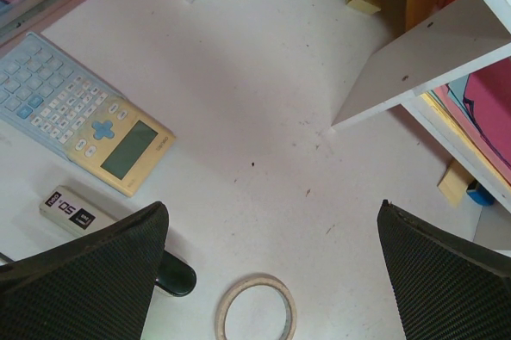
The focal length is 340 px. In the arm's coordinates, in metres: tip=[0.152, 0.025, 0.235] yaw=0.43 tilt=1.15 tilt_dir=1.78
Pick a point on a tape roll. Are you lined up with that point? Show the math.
Tape roll: at (256, 320)
Where the gripper would land if lowered straight down: (172, 228)
Error right in the picture ≈ 0.095 m
Error up in the picture ≈ -0.097 m
Picture right, in the arm's axes = (cos(yaw), sin(yaw)) = (cos(0.43), sin(0.43)) = (0.909, 0.417)
Picture up, in the arm's axes = (-sin(yaw), cos(yaw)) = (-0.417, 0.909)
Move = error right * picture right + error up * picture up = 0.095 * (0.909, 0.417) + (-0.097) * (-0.417, 0.909) = (0.127, -0.049) m
Target = tip + move = (0.152, 0.025) + (0.127, -0.049) = (0.279, -0.024) m
Distance to move = sqrt(0.127^2 + (-0.049)^2) = 0.136 m
Lined up (within 0.02 m)? 0.136 >= 0.02, so no
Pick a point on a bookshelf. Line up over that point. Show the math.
Bookshelf: at (414, 58)
Where the gripper would land if lowered straight down: (172, 228)
Error right in the picture ≈ 0.233 m
Error up in the picture ≈ 0.194 m
Picture right, in the arm's axes = (cos(yaw), sin(yaw)) = (cos(0.43), sin(0.43)) = (0.909, 0.417)
Picture up, in the arm's axes = (-sin(yaw), cos(yaw)) = (-0.417, 0.909)
Move = error right * picture right + error up * picture up = 0.233 * (0.909, 0.417) + 0.194 * (-0.417, 0.909) = (0.131, 0.274) m
Target = tip + move = (0.152, 0.025) + (0.131, 0.274) = (0.283, 0.299) m
Distance to move = sqrt(0.131^2 + 0.274^2) = 0.304 m
Lined up to begin with (within 0.02 m)? 0.304 >= 0.02, so no
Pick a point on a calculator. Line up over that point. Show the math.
Calculator: at (86, 114)
Where the gripper would land if lowered straight down: (172, 228)
Error right in the picture ≈ -0.090 m
Error up in the picture ≈ 0.103 m
Picture right, in the arm's axes = (cos(yaw), sin(yaw)) = (cos(0.43), sin(0.43)) = (0.909, 0.417)
Picture up, in the arm's axes = (-sin(yaw), cos(yaw)) = (-0.417, 0.909)
Move = error right * picture right + error up * picture up = -0.090 * (0.909, 0.417) + 0.103 * (-0.417, 0.909) = (-0.125, 0.056) m
Target = tip + move = (0.152, 0.025) + (-0.125, 0.056) = (0.027, 0.081) m
Distance to move = sqrt((-0.125)^2 + 0.056^2) = 0.137 m
Lined up to begin with (within 0.02 m)? 0.137 >= 0.02, so no
